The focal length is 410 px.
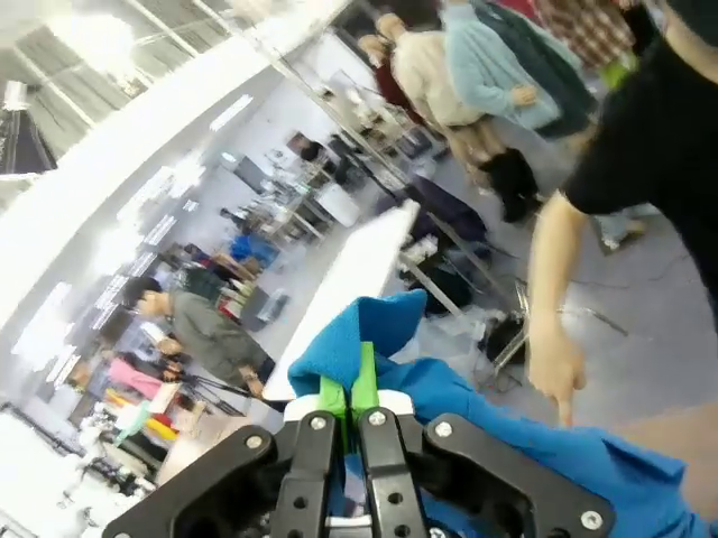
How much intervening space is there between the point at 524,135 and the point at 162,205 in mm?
4971

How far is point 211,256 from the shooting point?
238.38 inches

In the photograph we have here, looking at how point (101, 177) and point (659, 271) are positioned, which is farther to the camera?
point (101, 177)

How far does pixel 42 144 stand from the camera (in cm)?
116.2

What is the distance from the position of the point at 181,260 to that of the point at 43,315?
7.800ft

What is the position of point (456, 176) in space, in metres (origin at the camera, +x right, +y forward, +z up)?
(1.059, 4.220, 1.118)

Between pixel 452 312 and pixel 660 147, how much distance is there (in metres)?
2.120

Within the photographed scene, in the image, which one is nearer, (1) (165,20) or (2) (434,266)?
(2) (434,266)

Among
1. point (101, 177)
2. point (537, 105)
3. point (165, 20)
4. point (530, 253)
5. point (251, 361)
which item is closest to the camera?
point (537, 105)

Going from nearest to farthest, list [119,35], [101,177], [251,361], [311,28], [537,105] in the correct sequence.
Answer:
[537,105] < [251,361] < [101,177] < [119,35] < [311,28]

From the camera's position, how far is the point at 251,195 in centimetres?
667.7

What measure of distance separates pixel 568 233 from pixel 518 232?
2315mm

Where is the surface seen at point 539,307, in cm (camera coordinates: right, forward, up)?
(26.5, 55.5, -4.1)

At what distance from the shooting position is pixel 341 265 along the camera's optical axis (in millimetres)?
2332

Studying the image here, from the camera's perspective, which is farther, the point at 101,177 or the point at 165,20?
the point at 165,20

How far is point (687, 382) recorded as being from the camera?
118.6 centimetres

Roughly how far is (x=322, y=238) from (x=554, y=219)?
6315 millimetres

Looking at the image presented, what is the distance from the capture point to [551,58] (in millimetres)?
1429

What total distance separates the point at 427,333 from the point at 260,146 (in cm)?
560.0

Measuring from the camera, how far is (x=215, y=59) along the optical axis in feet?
15.786

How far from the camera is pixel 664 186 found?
0.478 m

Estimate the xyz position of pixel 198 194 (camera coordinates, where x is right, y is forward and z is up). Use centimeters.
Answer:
(-254.2, 602.8, 135.7)

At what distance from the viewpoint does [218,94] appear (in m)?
4.688
